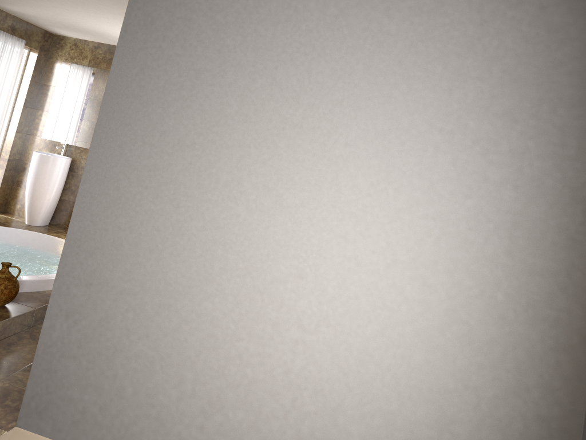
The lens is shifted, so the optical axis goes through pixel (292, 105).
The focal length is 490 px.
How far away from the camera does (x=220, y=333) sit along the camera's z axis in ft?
7.16

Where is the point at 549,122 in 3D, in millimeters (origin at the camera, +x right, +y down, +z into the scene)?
(1086, 71, 2093)

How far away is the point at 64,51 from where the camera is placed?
685cm

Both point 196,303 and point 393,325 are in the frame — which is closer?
point 393,325

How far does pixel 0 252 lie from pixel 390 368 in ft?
13.1

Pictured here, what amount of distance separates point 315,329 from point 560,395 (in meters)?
0.99

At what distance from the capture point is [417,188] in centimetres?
214

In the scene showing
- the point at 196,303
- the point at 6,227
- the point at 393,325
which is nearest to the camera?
the point at 393,325

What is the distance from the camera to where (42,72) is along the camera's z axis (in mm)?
6836

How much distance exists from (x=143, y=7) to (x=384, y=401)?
2097 millimetres

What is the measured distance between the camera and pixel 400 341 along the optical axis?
6.75 feet

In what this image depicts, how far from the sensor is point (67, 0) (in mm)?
4718

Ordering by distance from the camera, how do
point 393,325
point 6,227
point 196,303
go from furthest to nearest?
1. point 6,227
2. point 196,303
3. point 393,325

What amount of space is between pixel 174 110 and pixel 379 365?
144 centimetres

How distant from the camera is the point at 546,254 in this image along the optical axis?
79.5 inches

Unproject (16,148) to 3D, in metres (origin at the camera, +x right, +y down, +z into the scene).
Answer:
(-3.70, 0.56, 6.62)

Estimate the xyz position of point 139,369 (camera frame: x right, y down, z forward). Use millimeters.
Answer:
(-686, 1180, 2215)

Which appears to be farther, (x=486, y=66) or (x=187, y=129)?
(x=187, y=129)

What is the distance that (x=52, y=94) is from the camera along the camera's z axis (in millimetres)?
6778

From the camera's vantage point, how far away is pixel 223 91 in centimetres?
235

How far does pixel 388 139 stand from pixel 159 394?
1516mm

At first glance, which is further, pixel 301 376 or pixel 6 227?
pixel 6 227

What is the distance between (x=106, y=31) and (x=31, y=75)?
5.28ft
